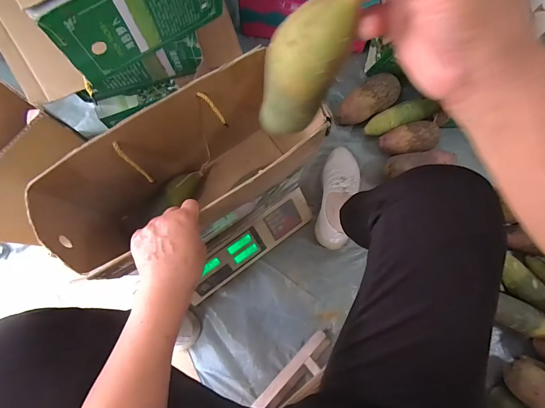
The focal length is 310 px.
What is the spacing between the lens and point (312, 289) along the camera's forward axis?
28.00 inches

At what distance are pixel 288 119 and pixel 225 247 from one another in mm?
410

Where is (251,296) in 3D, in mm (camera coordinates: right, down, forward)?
(-49, 210, 701)

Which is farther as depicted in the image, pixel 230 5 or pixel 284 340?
pixel 230 5

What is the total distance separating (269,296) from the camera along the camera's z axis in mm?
699

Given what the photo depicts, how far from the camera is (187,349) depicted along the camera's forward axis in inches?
26.24

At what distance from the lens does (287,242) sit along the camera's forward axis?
2.377ft

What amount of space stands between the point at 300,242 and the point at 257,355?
0.268 meters

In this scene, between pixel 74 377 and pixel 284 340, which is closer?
pixel 74 377

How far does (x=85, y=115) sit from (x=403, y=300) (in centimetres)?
84.9

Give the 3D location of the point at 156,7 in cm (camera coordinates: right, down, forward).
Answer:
(-17.0, -28.8, 45.1)

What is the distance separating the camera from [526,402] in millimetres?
606

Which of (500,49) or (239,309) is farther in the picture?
(239,309)

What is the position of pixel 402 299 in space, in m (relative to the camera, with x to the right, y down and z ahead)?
(0.142, 0.105, 0.336)

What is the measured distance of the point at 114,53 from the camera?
0.467 meters

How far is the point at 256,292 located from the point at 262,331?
0.086 metres

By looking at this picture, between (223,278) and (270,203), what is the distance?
0.198 meters

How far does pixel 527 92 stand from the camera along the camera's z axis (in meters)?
0.165

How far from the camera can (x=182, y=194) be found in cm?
59.2

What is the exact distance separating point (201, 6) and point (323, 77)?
1.260ft

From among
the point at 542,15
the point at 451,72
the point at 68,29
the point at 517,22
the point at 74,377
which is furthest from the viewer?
the point at 542,15

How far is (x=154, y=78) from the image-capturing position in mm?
642

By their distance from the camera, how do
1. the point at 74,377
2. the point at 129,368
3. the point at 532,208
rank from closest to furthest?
the point at 532,208 < the point at 129,368 < the point at 74,377
